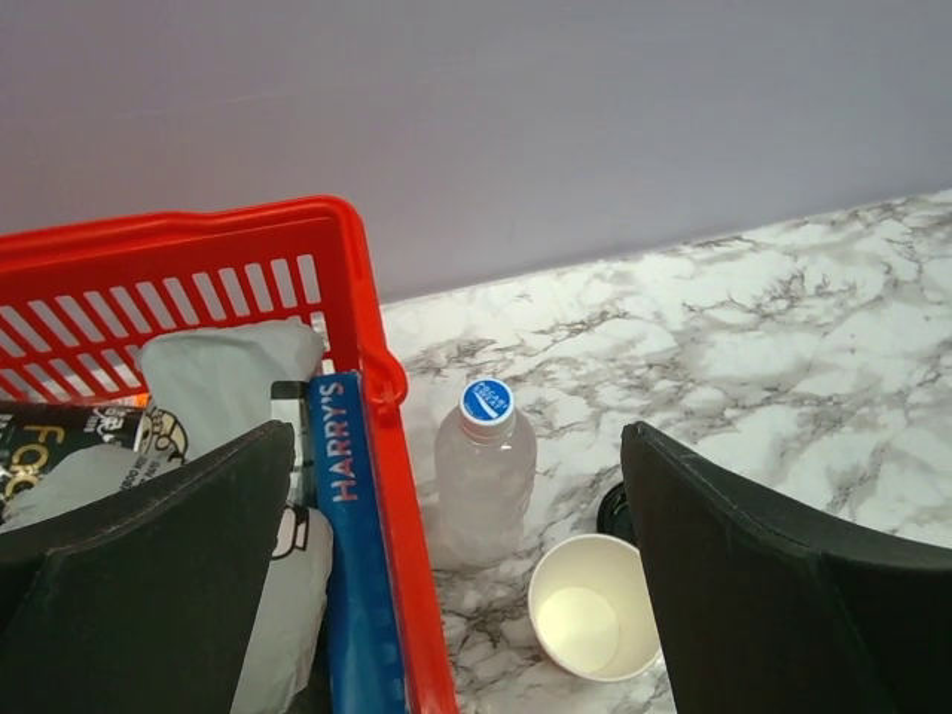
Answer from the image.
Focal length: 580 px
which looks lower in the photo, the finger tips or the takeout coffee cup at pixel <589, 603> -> the takeout coffee cup at pixel <589, 603>
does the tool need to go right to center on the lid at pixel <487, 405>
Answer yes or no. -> yes
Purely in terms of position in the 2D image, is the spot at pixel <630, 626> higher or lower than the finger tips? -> lower
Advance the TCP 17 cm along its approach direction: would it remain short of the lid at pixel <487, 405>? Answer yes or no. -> no
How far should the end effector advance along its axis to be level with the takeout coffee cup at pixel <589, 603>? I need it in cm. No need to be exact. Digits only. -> 6
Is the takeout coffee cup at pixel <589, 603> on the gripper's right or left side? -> right
